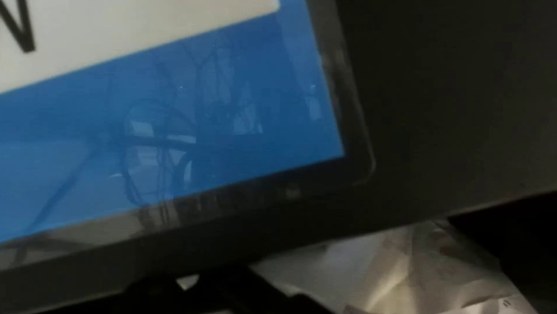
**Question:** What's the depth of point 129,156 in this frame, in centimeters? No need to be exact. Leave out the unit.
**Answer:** 11

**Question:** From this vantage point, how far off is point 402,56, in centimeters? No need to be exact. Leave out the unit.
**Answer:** 10

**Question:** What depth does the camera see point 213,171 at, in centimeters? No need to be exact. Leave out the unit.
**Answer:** 11

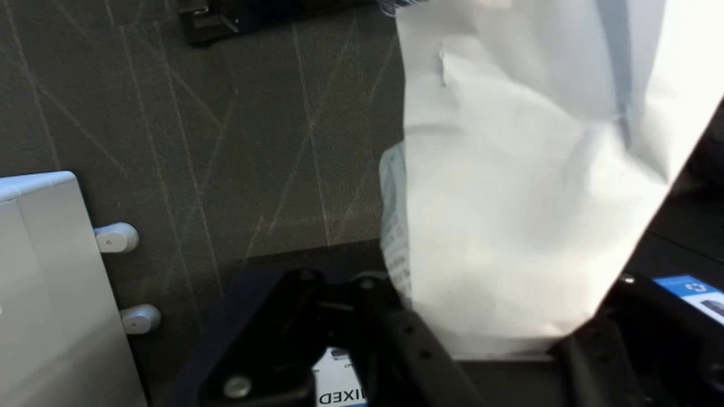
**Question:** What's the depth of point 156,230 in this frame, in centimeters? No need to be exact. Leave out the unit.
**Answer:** 108

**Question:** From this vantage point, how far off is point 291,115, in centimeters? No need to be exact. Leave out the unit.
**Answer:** 103

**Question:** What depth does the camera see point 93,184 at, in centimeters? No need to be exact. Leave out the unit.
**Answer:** 104

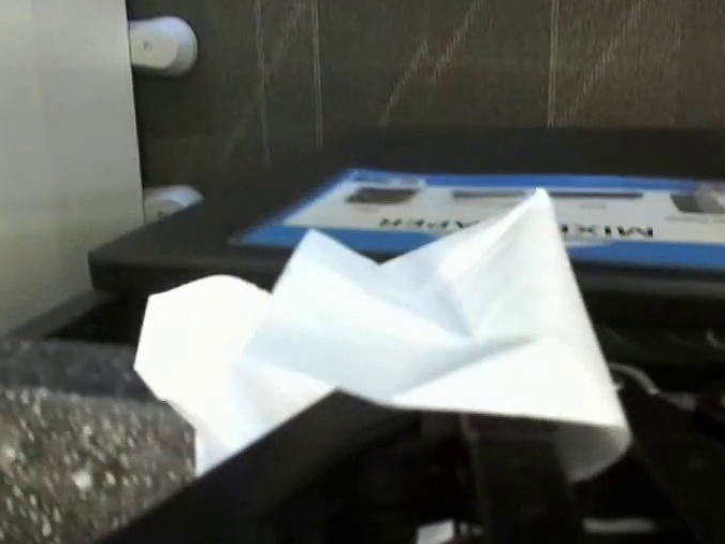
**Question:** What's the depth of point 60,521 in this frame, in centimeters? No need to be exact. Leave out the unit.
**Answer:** 23

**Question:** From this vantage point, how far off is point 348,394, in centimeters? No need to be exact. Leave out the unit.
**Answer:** 12

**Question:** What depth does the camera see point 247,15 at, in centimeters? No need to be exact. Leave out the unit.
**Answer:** 106

